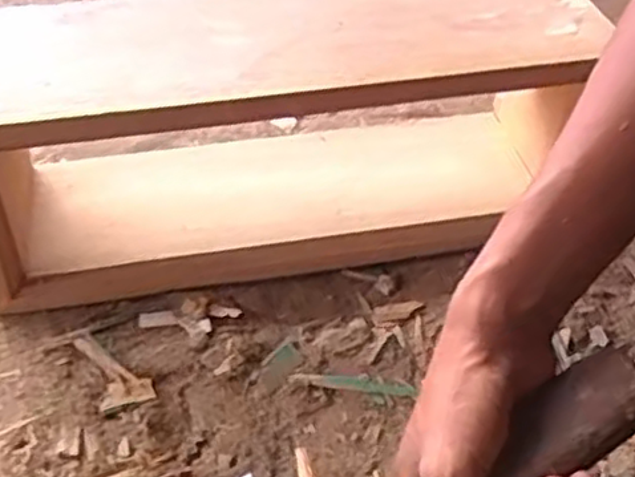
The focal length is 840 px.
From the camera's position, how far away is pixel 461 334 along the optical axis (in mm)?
376

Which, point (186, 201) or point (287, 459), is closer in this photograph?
point (287, 459)

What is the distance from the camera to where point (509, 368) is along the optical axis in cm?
37.5

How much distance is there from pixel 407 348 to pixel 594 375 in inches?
6.35

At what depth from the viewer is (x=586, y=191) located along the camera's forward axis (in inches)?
14.20

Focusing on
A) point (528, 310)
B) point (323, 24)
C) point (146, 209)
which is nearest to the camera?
point (528, 310)

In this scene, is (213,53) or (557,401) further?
(213,53)

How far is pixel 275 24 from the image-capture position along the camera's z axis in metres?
0.509

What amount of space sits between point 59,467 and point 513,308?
0.261 metres

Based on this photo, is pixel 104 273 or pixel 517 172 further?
pixel 517 172

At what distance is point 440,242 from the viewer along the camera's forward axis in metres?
0.580

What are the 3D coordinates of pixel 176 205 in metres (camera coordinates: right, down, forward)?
(-0.097, -0.023, 0.573)

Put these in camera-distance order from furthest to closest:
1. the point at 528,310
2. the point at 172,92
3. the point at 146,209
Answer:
the point at 146,209 → the point at 172,92 → the point at 528,310

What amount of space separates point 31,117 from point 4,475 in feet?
0.637

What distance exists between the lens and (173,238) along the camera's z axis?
1.814 feet

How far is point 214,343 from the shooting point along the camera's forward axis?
0.527 m

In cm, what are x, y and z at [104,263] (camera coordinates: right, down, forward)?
(-13.8, 1.6, 54.0)

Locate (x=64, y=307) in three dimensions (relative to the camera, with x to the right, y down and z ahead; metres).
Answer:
(-0.163, 0.044, 0.538)

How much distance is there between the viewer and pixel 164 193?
0.579m

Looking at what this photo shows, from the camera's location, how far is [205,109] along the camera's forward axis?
18.07 inches

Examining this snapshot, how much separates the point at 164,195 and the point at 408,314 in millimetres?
185

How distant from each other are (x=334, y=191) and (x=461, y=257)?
0.327ft

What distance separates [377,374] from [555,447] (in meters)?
0.159
